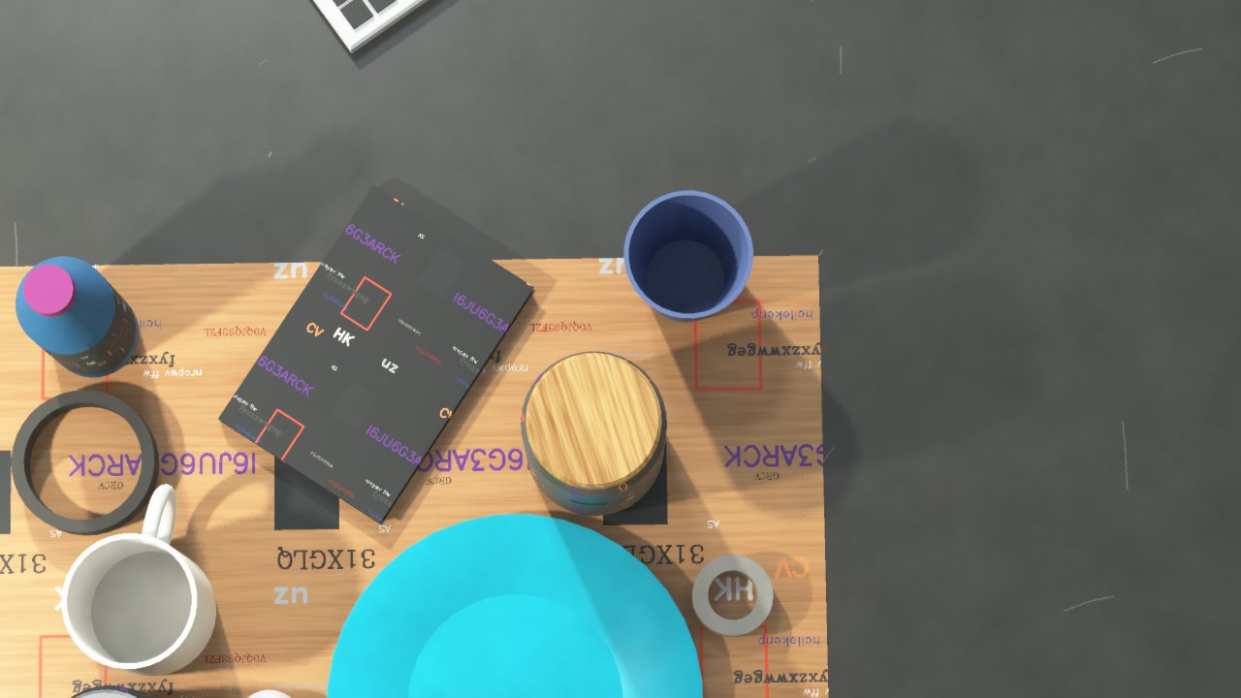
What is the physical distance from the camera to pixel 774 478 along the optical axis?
2234 mm

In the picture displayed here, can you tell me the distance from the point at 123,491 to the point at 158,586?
0.066 m

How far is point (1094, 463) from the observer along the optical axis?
223.6cm

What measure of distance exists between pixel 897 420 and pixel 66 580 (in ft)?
1.788

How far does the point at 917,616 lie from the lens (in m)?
2.222

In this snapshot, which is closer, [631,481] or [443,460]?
[631,481]

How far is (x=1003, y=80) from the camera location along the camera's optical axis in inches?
89.43

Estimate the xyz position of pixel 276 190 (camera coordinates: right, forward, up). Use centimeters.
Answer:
(-22.6, 226.0, 10.4)

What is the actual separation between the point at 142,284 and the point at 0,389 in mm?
114

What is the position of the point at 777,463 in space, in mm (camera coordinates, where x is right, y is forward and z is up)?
(102, 2235, -75)

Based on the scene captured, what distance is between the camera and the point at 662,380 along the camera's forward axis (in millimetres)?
2242

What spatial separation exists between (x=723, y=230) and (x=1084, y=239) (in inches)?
9.69

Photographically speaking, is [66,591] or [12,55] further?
[12,55]

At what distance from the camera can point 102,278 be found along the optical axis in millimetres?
2119

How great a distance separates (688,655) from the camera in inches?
86.68

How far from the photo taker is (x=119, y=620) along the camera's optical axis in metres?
2.216
